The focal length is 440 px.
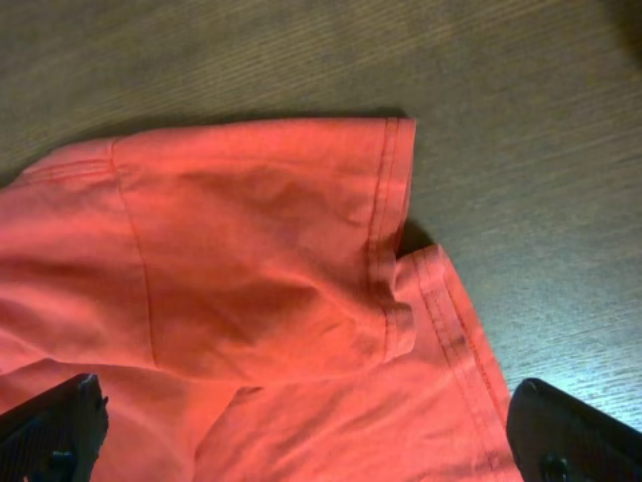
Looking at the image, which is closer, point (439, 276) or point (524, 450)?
point (524, 450)

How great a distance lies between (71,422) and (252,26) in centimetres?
22.9

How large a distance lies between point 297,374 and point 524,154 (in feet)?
0.561

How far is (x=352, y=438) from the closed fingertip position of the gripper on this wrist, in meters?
0.193

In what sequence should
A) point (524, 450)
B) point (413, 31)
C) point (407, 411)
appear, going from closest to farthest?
point (524, 450)
point (413, 31)
point (407, 411)

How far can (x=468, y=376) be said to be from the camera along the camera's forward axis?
25.7 centimetres

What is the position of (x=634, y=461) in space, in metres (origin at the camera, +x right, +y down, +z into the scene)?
(0.044, 0.031, 0.063)

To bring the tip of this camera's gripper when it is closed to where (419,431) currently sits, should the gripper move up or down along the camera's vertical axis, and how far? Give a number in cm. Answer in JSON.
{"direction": "down", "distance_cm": 8.0}

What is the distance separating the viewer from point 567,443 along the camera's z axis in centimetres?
7.6

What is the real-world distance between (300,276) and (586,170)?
16.7 cm

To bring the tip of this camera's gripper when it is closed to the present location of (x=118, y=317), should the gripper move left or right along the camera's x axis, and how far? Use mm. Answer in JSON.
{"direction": "left", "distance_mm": 103}

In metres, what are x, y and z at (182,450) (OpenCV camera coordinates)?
(-0.088, 0.133, 0.272)

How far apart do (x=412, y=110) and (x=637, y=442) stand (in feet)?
0.668

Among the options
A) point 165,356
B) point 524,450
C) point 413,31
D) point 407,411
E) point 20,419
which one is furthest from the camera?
point 407,411

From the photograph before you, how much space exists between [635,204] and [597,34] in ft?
0.308

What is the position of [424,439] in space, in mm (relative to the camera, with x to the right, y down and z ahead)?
(62, 120, 264)

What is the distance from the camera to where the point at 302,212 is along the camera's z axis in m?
0.240

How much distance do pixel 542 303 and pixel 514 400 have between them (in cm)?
17.7

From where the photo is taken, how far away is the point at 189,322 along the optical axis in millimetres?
222

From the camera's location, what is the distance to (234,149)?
9.38 inches

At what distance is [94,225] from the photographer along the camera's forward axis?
0.240 metres

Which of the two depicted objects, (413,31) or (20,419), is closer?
(20,419)

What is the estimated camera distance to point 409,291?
247mm

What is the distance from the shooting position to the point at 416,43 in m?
0.239

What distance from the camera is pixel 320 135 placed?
0.237m

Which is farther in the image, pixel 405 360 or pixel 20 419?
pixel 405 360

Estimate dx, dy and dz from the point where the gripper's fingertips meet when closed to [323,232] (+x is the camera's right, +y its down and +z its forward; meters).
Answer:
(0.004, -0.039, 0.145)
